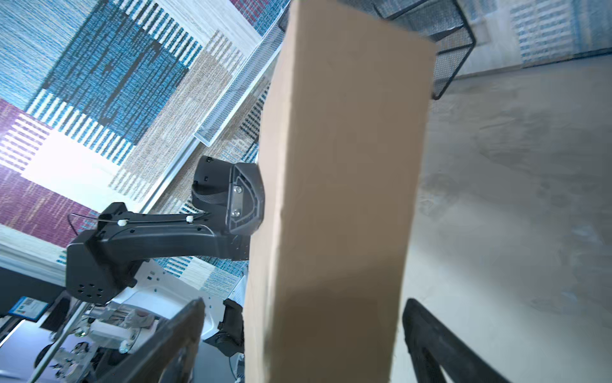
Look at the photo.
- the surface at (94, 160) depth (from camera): 596 mm
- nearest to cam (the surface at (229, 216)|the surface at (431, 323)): the surface at (431, 323)
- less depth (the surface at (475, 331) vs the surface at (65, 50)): the surface at (475, 331)
